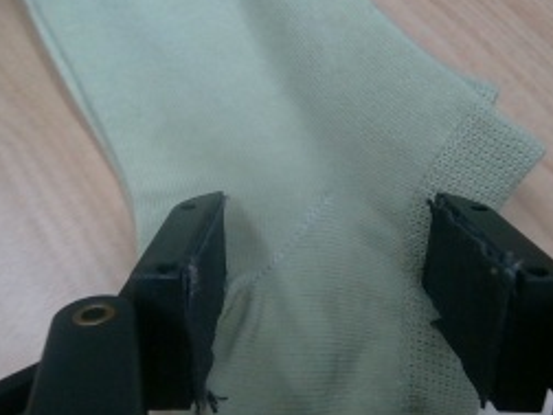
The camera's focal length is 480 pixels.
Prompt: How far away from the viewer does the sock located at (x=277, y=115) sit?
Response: About 0.110 metres

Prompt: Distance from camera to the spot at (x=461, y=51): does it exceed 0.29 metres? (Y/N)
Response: N

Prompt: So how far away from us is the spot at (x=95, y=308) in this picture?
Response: About 0.068 metres

